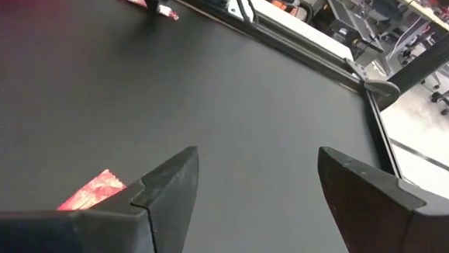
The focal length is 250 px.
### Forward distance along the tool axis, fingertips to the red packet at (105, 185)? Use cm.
8.1 cm

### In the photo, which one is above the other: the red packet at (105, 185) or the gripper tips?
the gripper tips

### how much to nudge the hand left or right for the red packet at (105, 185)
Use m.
0.122 m to the left

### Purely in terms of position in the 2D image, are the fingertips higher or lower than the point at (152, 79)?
lower

